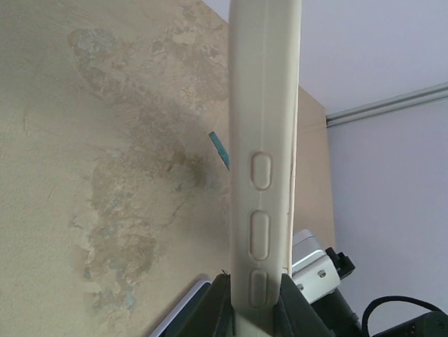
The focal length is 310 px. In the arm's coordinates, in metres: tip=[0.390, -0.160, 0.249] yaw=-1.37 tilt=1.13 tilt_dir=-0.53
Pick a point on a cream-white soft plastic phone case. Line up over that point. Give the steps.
Cream-white soft plastic phone case: pixel (264, 20)
Going straight down, the gripper lands at: (1, 282)
Error right in the picture ≈ -0.048 m, ignoring height (the point only appears right of the landing spot because of the viewpoint)
Error up in the picture ≈ 0.045 m
Picture right, in the arm's axes = (cos(yaw), sin(yaw)) = (cos(-1.37), sin(-1.37)) = (0.199, -0.980)
Picture up, in the arm's axes = (-sin(yaw), cos(yaw)) = (0.980, 0.199)
Move = error right × picture right + error up × picture up = -0.048 × (0.199, -0.980) + 0.045 × (0.980, 0.199) = (0.035, 0.056) m
New position = tip + move = (0.390, -0.160) + (0.035, 0.056) = (0.425, -0.104) m
Distance to move = √(0.035² + 0.056²) = 0.066 m
Lined up already (within 0.02 m)? 0.066 ≥ 0.02, so no
